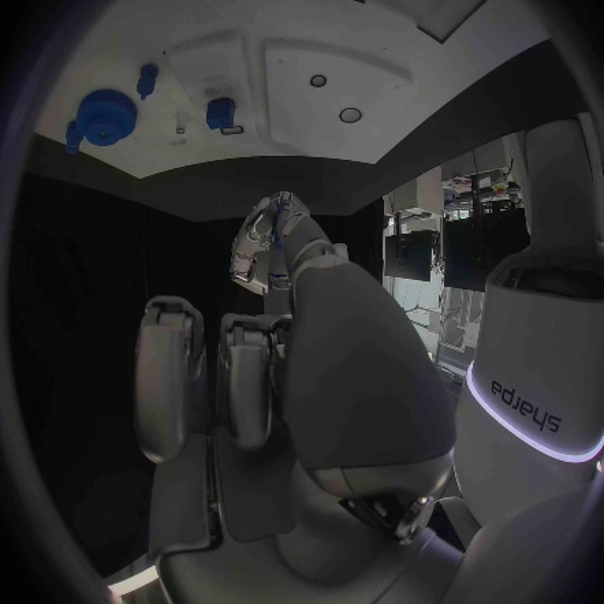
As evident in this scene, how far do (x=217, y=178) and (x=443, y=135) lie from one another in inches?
13.73

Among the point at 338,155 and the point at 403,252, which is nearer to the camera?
the point at 338,155

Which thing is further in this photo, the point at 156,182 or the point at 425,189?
the point at 425,189

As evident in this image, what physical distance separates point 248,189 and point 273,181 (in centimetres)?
6.5

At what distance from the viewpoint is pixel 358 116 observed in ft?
0.455

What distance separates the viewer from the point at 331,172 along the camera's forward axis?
292 mm

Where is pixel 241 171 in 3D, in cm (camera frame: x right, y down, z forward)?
(-10.3, -17.5, 27.0)

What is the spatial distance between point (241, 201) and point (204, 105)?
33.8cm

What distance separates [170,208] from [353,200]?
19.09 inches

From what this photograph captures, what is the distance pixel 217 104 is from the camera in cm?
10.8

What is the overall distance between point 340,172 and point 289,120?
0.557ft

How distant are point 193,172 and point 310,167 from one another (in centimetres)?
19.5

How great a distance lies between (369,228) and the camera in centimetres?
125.4

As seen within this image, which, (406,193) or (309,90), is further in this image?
(406,193)

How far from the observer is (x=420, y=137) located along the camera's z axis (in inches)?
6.39

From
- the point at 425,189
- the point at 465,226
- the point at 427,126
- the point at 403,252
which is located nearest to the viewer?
the point at 427,126

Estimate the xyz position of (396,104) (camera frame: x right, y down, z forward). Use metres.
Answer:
(0.086, -0.143, 0.115)

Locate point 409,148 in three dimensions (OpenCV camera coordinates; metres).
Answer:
(0.145, -0.167, 0.190)

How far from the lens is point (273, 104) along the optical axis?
12.4cm

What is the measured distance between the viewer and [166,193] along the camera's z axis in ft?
0.963

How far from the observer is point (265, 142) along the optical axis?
0.628ft

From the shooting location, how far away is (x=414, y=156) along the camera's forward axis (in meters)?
0.208

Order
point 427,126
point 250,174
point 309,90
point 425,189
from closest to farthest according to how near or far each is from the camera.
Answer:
1. point 309,90
2. point 427,126
3. point 250,174
4. point 425,189
